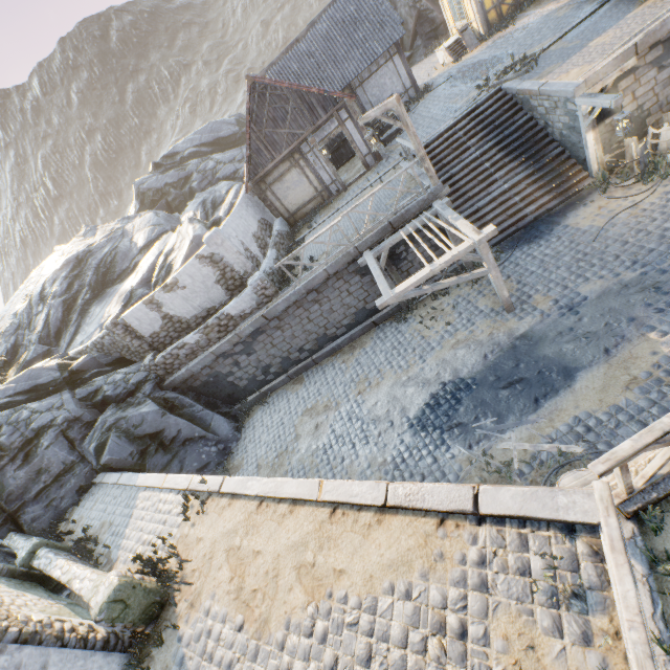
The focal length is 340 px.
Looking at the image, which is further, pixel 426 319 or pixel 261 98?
pixel 261 98

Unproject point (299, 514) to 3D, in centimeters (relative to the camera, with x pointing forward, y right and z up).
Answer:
(641, -67, -344)

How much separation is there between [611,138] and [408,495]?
1319cm

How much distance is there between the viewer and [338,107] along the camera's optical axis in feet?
47.3

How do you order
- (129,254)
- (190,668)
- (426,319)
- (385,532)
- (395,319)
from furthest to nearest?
(129,254), (395,319), (426,319), (190,668), (385,532)

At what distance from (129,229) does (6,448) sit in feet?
59.7

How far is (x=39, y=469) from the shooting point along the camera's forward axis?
12547 millimetres

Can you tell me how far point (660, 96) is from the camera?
10406mm

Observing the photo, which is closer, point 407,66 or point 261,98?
point 261,98

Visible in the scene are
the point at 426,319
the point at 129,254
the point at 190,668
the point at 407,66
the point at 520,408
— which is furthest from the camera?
the point at 129,254

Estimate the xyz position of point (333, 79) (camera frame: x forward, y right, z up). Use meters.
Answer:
(18.02, -0.08, 13.77)

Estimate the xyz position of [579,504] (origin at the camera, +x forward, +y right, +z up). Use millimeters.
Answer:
(3984, 2907, -2011)

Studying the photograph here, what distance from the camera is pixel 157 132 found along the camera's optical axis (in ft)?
261

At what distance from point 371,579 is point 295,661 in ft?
5.20

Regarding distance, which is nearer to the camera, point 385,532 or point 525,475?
point 385,532

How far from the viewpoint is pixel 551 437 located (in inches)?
302

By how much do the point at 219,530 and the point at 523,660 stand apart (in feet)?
19.8

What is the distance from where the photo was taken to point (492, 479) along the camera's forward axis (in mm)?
7852

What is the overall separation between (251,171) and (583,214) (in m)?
13.4

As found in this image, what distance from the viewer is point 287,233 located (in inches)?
663

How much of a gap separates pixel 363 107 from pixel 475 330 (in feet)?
51.6

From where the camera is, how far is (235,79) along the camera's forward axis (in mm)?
67062

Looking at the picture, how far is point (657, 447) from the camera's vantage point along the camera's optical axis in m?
3.27
